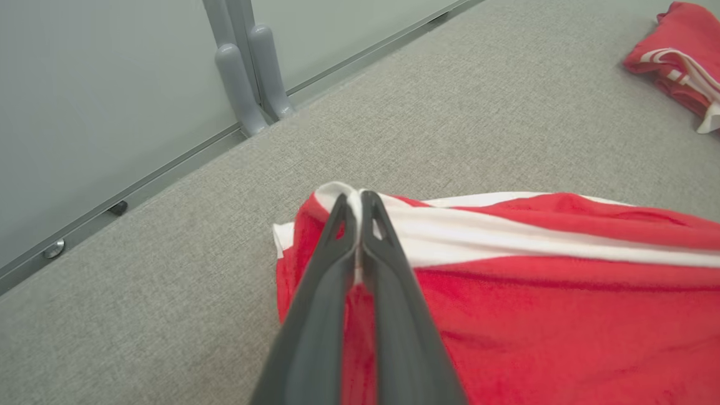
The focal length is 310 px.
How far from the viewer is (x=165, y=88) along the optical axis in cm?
38.9

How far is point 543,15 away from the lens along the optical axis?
358 mm

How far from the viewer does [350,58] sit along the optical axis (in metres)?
0.618

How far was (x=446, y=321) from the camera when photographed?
17.1cm

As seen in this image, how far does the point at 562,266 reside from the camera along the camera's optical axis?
18.8cm

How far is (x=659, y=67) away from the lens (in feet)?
0.951

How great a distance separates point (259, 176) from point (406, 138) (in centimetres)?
11.3

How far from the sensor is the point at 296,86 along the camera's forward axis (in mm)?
563

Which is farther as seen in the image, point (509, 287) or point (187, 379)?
point (509, 287)

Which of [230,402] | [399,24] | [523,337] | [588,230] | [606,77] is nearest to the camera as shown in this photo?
[230,402]

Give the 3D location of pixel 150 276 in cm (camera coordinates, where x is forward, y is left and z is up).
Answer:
(16.8, 11.9, -4.2)

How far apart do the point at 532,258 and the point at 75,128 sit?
49.4 centimetres

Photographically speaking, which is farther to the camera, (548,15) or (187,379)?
(548,15)

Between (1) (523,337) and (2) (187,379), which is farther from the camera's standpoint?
(1) (523,337)

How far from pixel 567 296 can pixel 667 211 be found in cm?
10.7

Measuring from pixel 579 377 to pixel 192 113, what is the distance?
20.55 inches

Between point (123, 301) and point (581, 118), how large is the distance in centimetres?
36.3

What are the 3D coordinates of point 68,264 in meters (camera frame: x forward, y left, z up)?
(0.168, 0.172, -0.037)

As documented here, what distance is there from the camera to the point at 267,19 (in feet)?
1.401

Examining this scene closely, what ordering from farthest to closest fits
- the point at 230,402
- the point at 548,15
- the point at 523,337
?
1. the point at 548,15
2. the point at 523,337
3. the point at 230,402

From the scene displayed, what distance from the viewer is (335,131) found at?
234 mm

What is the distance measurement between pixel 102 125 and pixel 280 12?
0.962 ft

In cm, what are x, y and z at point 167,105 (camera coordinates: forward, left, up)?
(40.9, 27.4, 13.8)
